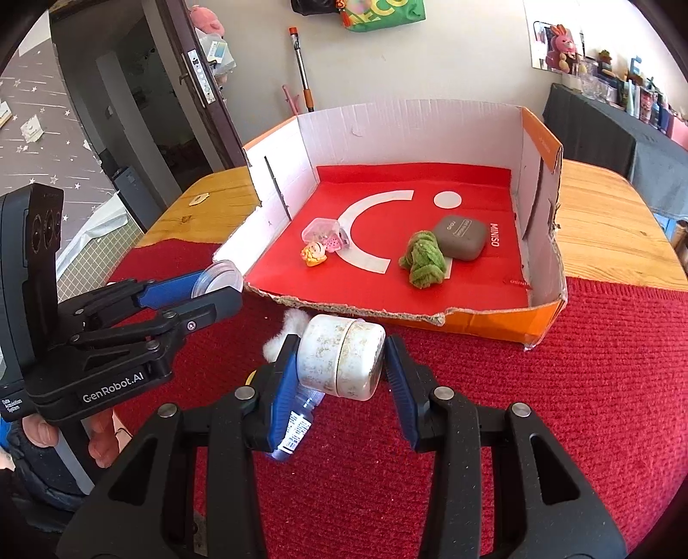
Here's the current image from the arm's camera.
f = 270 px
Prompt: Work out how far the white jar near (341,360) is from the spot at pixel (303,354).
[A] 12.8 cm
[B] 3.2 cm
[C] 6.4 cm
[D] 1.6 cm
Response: D

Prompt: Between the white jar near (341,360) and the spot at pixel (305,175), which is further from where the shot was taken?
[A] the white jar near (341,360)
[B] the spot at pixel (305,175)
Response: B

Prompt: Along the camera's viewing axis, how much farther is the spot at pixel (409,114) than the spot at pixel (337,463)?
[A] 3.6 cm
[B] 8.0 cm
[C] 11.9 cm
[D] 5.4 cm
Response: C

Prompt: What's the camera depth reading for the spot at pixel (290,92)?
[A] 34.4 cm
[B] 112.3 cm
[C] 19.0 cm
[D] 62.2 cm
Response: B

